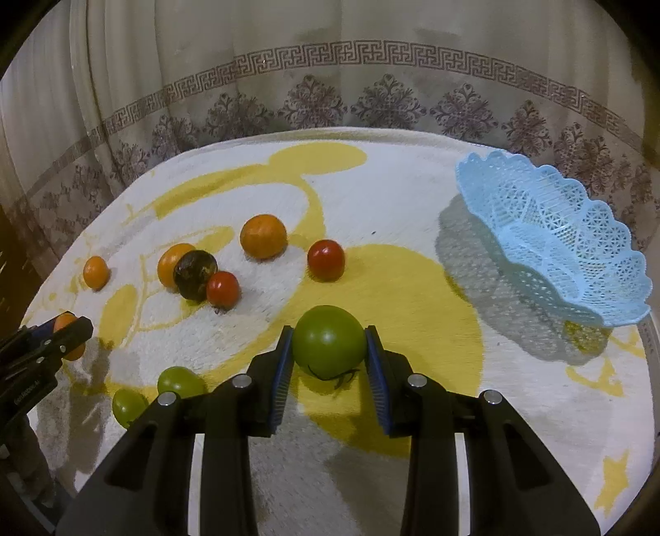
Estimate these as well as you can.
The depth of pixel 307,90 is 41 cm.
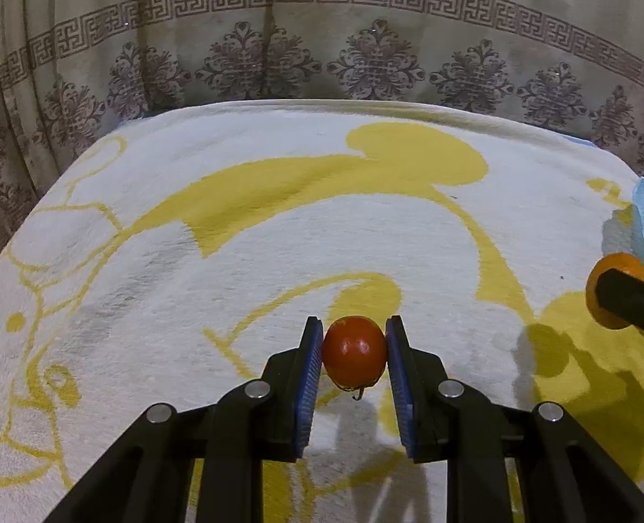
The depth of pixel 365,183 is 28 cm.
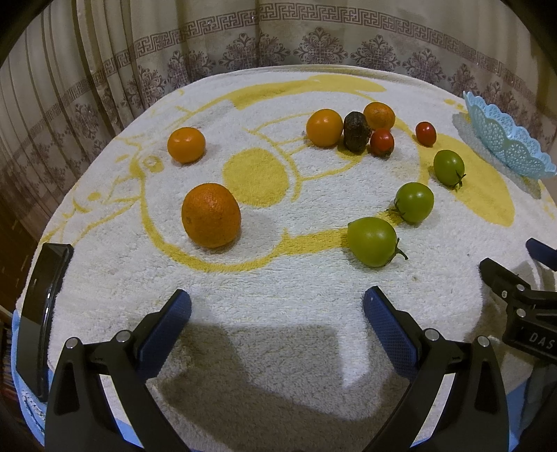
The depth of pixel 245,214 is 15 cm.
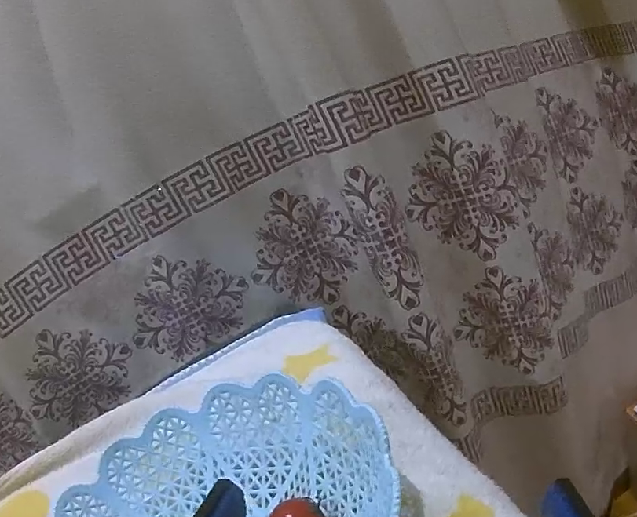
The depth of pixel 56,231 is 47 cm.
